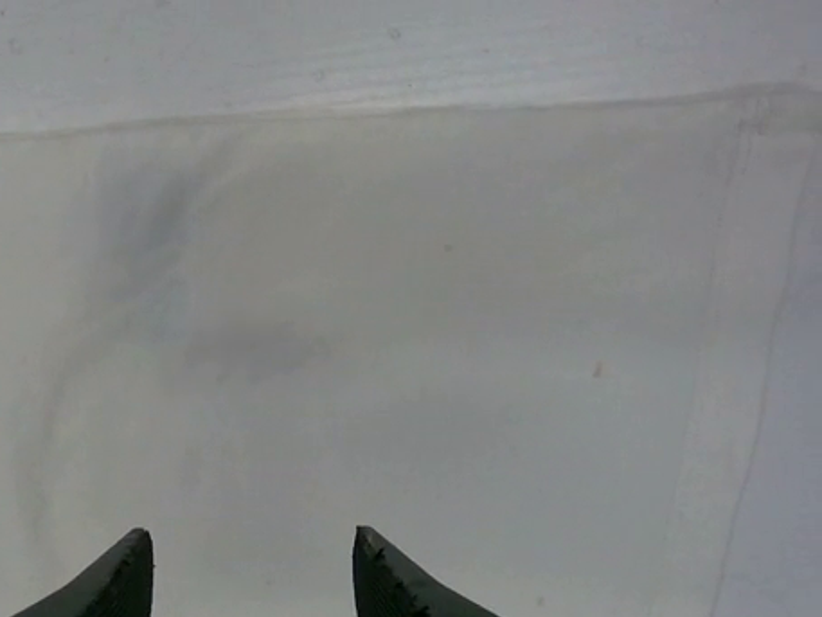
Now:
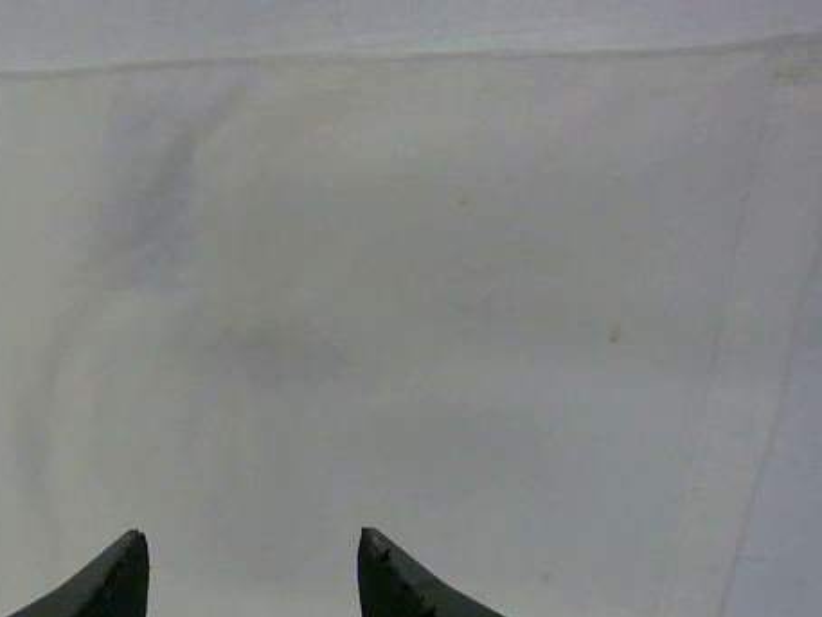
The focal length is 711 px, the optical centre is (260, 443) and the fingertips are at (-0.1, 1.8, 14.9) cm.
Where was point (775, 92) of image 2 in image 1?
[741, 140]
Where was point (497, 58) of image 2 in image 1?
[475, 110]
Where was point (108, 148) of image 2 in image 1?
[101, 201]
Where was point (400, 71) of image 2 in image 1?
[383, 124]
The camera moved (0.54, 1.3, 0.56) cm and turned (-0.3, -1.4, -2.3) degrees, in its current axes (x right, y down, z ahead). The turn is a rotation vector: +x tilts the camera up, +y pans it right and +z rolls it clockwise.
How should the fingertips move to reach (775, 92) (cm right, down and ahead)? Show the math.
Same point in image 1: (741, 140)
Lens distortion: small
With the camera's turn undone = (741, 140) rotated by (0.3, 1.4, 2.3) degrees = (780, 151)
Parallax in y = 151 - 92 = 59 px
Pixels from centre = 151 - 443 = -292 px
Depth = (focal length * move down - pixels from centre * move ahead) / parallax = (711 * 1.3 - (-292) * 0.56) / 59 = (924.3 - (-163.52)) / 59 = 1087.82 / 59 = 18.4 cm
Right of the camera ≈ 13.5 cm
Down from the camera ≈ -9.2 cm
From the fingertips = (right, down, depth) - fingertips = (13.5, -9.2, 18.4) - (-0.1, 1.8, 14.9) = (13.6, -11.0, 3.5) cm
Between the fingers? no
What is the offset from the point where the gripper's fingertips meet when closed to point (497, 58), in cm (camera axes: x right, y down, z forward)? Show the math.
Same point in image 1: (475, 110)
Lens distortion: small
With the camera's turn undone = (475, 110) rotated by (0.3, 1.4, 2.3) degrees = (508, 112)
Parallax in y = 112 - 58 = 54 px
Pixels from centre = 112 - 443 = -331 px
Depth = (focal length * move down - pixels from centre * move ahead) / parallax = (711 * 1.3 - (-331) * 0.56) / 54 = (924.3 - (-185.36)) / 54 = 1109.66 / 54 = 20.5 cm
Right of the camera ≈ 7.0 cm
Down from the camera ≈ -11.2 cm
From the fingertips = (right, down, depth) - fingertips = (7.0, -11.2, 20.5) - (-0.1, 1.8, 14.9) = (7.1, -13.0, 5.6) cm
Between the fingers? no
